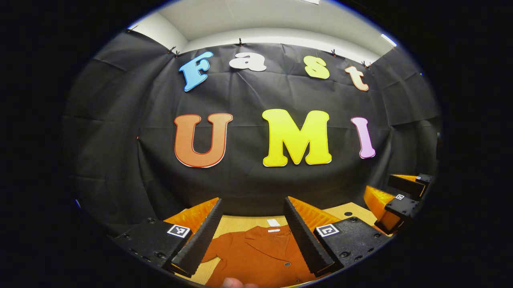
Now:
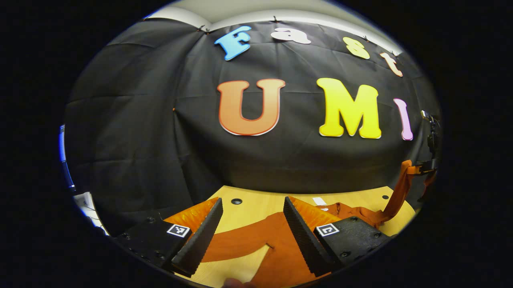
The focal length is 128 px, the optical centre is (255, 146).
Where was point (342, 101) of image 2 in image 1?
[286, 132]
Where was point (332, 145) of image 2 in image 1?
[276, 174]
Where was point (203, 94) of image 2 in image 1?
[162, 125]
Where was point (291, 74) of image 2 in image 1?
[240, 107]
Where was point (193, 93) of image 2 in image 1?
[155, 123]
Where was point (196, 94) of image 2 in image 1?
[158, 125]
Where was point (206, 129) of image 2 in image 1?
[164, 159]
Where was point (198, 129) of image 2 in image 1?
[158, 158]
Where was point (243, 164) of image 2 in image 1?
[196, 191]
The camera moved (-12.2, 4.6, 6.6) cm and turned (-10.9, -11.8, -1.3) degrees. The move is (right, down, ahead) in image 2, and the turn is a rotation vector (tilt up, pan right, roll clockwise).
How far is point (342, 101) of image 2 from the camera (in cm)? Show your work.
Match in image 1: (286, 132)
Lens distortion: too large to triangulate
Estimated depth ≈ 44.1 cm
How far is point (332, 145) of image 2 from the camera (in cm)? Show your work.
Match in image 1: (276, 174)
Lens distortion: too large to triangulate
Estimated depth ≈ 47.4 cm
